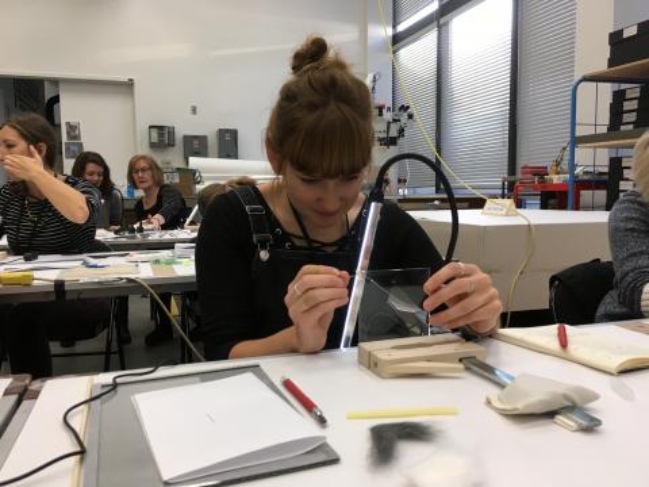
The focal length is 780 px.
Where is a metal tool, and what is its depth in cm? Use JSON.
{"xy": [360, 275], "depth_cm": 116.1}
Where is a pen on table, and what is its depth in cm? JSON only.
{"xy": [304, 401], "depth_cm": 99.3}
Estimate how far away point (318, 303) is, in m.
1.11
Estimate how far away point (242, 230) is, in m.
1.40
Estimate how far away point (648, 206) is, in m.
1.65
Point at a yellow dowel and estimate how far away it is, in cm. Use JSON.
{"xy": [402, 413], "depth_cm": 96.8}
